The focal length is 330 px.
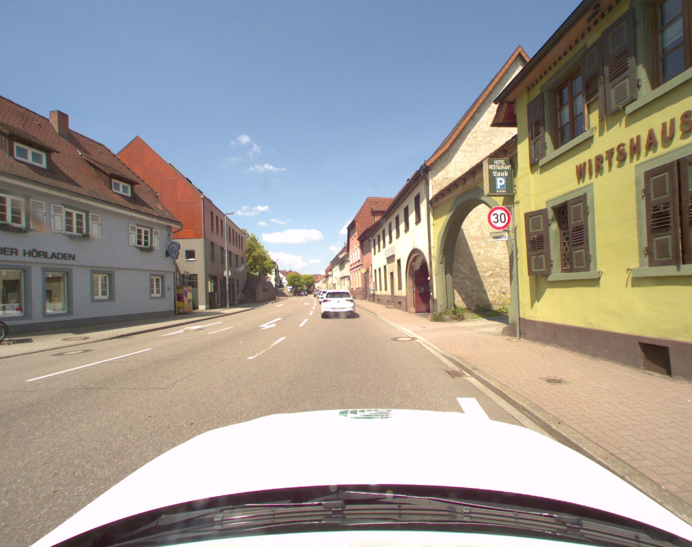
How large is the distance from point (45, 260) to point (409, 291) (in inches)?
636

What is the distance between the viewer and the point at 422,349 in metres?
7.62

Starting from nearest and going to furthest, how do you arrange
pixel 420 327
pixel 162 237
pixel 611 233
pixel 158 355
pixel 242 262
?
pixel 611 233, pixel 158 355, pixel 420 327, pixel 162 237, pixel 242 262

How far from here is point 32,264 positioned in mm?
13529

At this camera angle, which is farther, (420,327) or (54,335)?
(54,335)

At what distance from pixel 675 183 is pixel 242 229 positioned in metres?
52.5

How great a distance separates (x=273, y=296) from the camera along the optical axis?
60.4 meters

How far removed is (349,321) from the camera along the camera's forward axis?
14678mm

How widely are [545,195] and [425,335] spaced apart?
192 inches

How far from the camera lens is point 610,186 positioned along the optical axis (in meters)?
5.30

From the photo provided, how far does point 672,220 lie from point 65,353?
45.8 feet

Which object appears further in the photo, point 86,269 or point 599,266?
point 86,269

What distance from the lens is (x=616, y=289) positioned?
17.1ft

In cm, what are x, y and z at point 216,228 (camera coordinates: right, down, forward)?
(-1250, -429, 3254)

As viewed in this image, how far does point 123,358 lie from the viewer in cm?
790

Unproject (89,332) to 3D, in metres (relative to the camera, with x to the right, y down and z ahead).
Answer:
(-10.52, 2.40, 13.92)

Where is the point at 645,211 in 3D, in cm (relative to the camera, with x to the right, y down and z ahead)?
(448, -91, 471)

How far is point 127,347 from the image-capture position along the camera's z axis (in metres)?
10.0

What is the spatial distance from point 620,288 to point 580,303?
900 millimetres

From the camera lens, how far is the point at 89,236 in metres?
15.5

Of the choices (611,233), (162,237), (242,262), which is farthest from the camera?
(242,262)

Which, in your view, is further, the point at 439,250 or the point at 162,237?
the point at 162,237

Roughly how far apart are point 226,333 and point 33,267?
28.0 ft
